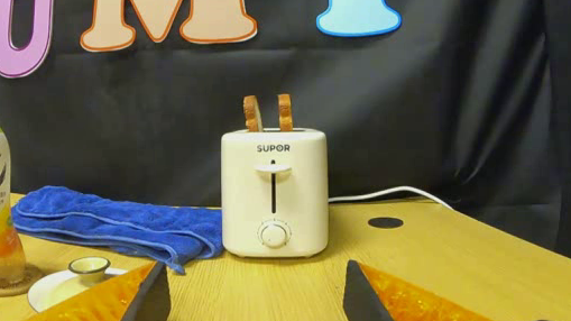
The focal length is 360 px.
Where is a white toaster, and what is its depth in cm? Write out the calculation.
Position in the image: (275, 158)
Endpoints: (221, 192), (327, 192)
Span in the image = 327 - 221 = 106 px
Actual span ~ 13.0 cm
Distance from the camera = focal length * actual span / span in the image = 360 * 13.0 / 106 = 44.2 cm
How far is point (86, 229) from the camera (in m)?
0.45
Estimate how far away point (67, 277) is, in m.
0.22
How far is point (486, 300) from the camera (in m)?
0.25
